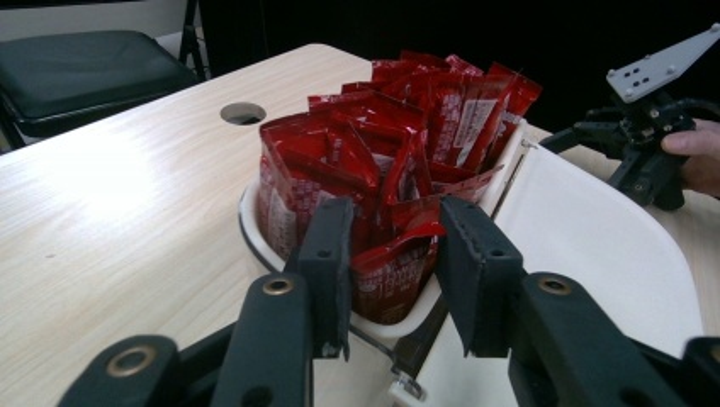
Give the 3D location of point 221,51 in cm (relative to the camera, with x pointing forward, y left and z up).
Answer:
(143.9, 54.4, 59.7)

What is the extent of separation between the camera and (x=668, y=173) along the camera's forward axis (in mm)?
329

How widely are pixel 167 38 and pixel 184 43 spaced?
0.675m

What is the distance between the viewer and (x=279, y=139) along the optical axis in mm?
117

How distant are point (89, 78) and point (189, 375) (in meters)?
1.025

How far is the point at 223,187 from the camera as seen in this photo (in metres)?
0.319

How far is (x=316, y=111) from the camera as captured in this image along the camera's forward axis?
130 mm

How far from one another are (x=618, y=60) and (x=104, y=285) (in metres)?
1.206

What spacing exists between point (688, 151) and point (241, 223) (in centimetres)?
38.5

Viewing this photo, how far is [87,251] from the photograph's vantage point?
25.2cm

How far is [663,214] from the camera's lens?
0.392 m

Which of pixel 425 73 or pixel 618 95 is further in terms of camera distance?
pixel 618 95

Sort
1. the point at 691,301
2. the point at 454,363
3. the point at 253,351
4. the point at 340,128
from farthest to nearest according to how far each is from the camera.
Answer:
the point at 691,301 > the point at 340,128 > the point at 454,363 > the point at 253,351

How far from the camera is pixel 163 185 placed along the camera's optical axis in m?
0.311

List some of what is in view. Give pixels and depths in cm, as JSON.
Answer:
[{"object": "red packets", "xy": [382, 160], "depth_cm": 12.8}]

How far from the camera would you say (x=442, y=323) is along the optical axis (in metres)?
0.114

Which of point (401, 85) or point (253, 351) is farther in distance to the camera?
point (401, 85)

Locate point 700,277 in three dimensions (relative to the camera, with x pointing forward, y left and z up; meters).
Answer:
(0.329, -0.306, -0.066)
